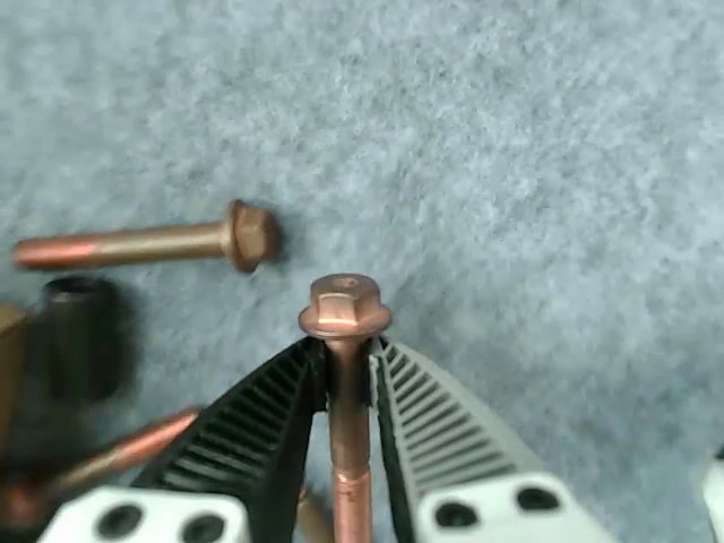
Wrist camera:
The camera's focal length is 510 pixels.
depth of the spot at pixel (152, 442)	15.7 cm
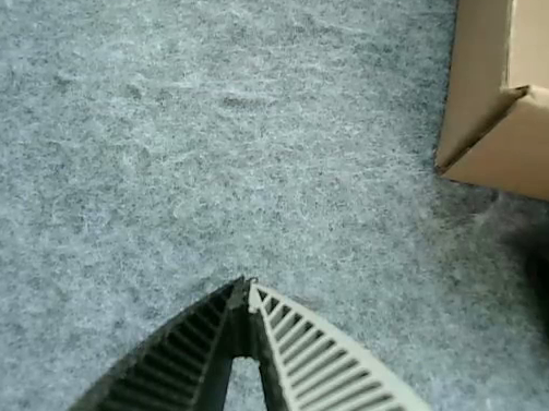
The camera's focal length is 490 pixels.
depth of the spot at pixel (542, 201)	16.4 cm
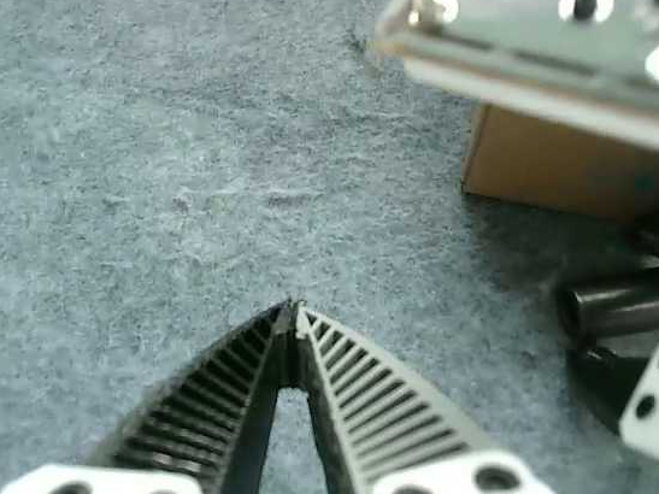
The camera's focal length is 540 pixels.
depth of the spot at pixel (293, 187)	19.4 cm
